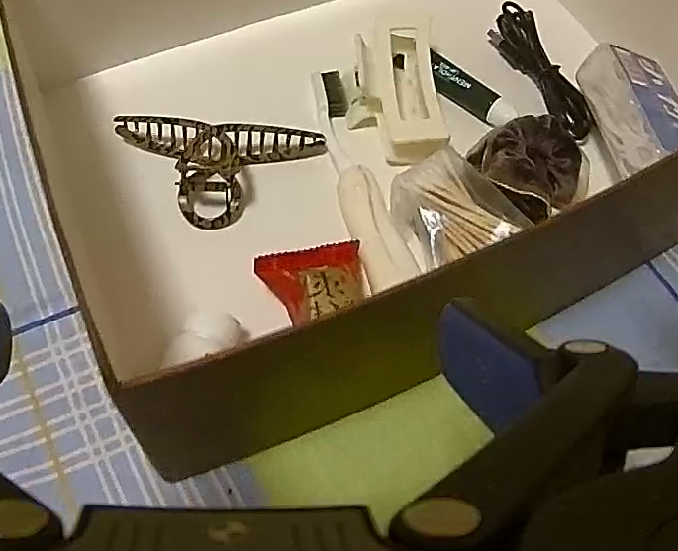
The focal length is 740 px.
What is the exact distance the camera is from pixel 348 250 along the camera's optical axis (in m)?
0.335

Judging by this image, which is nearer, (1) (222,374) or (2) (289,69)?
(1) (222,374)

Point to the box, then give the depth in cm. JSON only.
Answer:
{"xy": [339, 369], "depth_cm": 25.4}

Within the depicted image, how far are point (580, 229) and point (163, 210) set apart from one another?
0.203 m

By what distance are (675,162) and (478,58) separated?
0.197m

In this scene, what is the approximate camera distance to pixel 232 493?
0.974 ft

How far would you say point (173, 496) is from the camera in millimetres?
295

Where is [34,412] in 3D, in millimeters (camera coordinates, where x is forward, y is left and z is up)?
(306, 132, -65)

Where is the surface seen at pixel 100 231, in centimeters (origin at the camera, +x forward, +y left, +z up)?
(34.9, 11.6, 2.0)

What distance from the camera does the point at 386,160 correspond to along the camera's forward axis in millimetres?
382

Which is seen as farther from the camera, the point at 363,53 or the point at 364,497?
the point at 363,53

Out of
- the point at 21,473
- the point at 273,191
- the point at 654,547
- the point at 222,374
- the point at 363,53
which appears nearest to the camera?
the point at 654,547

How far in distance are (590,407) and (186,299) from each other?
0.268m

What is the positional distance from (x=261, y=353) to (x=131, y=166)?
196mm

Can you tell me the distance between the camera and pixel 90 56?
386 millimetres

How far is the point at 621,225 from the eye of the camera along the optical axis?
0.277 m

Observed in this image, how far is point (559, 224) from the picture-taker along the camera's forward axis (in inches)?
9.30

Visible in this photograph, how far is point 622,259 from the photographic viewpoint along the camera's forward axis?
1.063 ft
